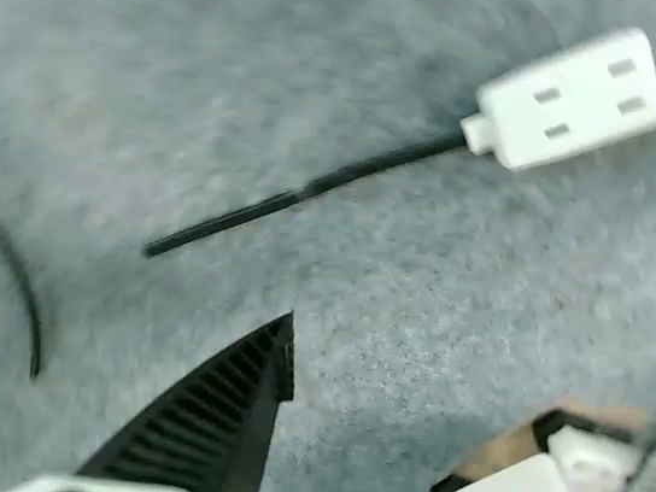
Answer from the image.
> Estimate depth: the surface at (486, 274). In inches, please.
approx. 8.1 in
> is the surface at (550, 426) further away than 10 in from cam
no
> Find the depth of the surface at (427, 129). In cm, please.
approx. 19.4 cm
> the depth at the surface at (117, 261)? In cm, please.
approx. 21.9 cm
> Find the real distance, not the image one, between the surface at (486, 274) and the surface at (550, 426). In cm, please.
approx. 6.9 cm
